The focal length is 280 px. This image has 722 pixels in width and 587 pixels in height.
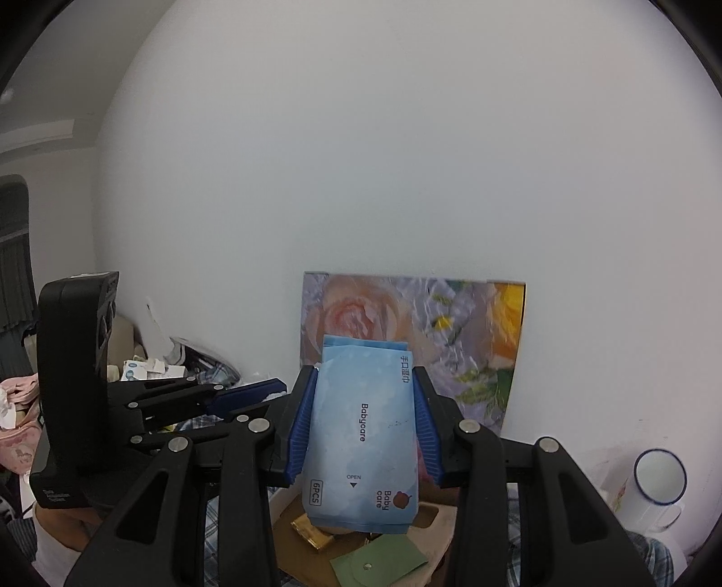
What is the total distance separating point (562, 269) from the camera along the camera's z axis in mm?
254

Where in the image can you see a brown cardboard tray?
[293,542]

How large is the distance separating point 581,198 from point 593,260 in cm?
7.2

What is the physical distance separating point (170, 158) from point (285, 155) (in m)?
0.44

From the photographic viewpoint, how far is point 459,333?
29.0 centimetres

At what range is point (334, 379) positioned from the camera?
11.0 cm

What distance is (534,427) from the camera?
306 millimetres

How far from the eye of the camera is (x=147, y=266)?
74.1 cm

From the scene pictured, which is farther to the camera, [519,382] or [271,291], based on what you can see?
[271,291]

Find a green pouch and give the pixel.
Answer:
[379,565]

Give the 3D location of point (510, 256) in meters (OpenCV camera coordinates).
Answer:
(0.165, -0.050, 0.274)

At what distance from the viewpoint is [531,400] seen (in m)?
0.30

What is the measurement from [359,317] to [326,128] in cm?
26.6

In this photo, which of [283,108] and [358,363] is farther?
[283,108]

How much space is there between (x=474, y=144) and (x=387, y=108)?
0.12 metres

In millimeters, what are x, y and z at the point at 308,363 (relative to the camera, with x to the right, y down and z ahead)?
(-76, 92, 406)

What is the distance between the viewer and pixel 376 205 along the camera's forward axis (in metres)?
0.34

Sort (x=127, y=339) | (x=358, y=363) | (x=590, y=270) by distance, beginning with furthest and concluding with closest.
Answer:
(x=127, y=339) → (x=590, y=270) → (x=358, y=363)

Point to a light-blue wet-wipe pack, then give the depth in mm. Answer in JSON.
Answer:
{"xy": [363, 434], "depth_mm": 95}

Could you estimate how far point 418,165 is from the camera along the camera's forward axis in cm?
29.5
